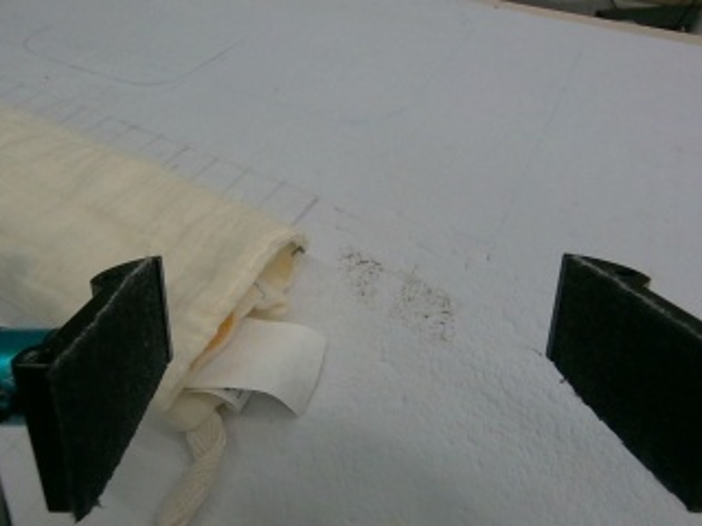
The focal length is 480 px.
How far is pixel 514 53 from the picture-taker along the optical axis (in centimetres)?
31.5

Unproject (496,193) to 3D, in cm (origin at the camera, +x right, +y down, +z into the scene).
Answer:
(6.4, -3.1, 21.9)

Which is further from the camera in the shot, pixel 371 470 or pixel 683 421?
pixel 371 470

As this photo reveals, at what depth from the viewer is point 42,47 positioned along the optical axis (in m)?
0.312

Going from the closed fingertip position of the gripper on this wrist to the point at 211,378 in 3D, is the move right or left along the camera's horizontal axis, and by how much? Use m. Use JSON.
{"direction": "left", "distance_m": 0.041}

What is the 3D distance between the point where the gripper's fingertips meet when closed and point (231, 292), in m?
0.052

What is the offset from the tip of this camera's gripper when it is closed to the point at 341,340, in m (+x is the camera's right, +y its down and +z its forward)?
(-0.002, 0.020, 0.050)

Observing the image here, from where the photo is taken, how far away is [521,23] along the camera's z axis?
350 mm

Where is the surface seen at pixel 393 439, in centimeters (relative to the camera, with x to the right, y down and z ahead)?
(1.2, 5.2, 14.1)

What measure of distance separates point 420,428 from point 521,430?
0.030 m

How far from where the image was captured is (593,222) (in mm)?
209

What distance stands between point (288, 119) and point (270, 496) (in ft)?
0.625

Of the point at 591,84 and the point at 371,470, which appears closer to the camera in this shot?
the point at 371,470

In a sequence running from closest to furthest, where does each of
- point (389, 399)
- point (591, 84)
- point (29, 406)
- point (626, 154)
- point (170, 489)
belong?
point (29, 406) < point (170, 489) < point (389, 399) < point (626, 154) < point (591, 84)

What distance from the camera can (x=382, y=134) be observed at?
0.814ft

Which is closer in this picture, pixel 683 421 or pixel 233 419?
pixel 683 421

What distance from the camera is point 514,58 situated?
31.2cm

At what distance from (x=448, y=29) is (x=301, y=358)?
0.281m

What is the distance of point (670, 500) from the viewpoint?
13.5cm

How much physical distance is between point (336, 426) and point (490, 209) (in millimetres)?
118

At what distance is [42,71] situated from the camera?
28.8 cm

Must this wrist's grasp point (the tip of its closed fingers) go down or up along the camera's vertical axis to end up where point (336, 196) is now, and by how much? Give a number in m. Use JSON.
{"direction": "up", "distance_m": 0.036}

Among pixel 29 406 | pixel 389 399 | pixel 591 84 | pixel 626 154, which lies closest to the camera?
pixel 29 406

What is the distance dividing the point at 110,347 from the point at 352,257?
0.122 metres

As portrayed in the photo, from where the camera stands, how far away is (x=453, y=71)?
0.978 ft

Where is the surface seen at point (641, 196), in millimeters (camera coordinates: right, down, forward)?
(127, -30, 221)

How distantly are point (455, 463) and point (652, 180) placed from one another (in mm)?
171
